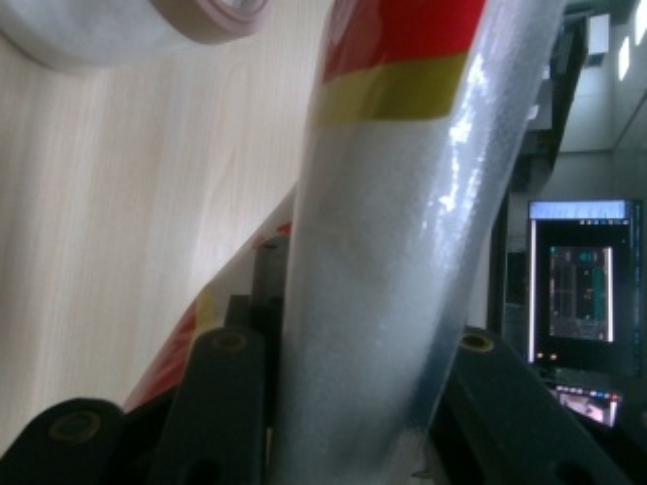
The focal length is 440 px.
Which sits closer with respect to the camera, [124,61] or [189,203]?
[124,61]

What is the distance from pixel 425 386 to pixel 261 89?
33.6cm

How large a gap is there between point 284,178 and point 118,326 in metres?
0.215

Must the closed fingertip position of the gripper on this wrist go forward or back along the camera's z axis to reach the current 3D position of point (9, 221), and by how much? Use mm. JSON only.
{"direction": "forward", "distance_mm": 57}

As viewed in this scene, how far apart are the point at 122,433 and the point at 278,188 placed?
0.338 metres

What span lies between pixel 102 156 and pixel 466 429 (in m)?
0.212

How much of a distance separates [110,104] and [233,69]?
0.125m

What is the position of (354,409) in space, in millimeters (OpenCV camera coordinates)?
(4, 24, 64)

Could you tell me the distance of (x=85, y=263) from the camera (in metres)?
0.205

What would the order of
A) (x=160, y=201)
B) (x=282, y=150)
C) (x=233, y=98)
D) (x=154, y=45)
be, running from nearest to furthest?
(x=154, y=45), (x=160, y=201), (x=233, y=98), (x=282, y=150)

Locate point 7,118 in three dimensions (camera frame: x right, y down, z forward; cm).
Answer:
(-12.9, -5.1, 16.8)

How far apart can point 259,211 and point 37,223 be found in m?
0.194

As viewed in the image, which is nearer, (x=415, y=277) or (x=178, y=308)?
(x=415, y=277)

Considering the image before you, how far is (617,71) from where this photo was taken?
338.3cm

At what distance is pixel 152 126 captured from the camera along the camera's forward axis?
245 millimetres

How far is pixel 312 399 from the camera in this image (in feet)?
0.215

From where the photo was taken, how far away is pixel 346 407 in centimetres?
6.4

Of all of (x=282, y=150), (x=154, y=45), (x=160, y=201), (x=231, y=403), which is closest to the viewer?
(x=231, y=403)

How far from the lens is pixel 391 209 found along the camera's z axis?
2.33 inches

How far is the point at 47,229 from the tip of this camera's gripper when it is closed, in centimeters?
14.3

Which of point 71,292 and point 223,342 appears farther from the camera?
point 71,292

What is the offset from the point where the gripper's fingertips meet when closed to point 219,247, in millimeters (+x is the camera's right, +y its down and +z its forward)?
(-73, -3, 195)

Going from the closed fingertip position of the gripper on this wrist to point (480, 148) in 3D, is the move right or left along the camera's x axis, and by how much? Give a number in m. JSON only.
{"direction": "right", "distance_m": 0.021}

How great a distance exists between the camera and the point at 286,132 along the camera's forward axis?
15.82 inches

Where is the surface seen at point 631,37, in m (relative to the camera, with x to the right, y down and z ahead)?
(2.203, -1.477, 3.352)

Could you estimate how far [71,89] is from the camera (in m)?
0.196

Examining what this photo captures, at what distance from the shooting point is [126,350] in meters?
0.229
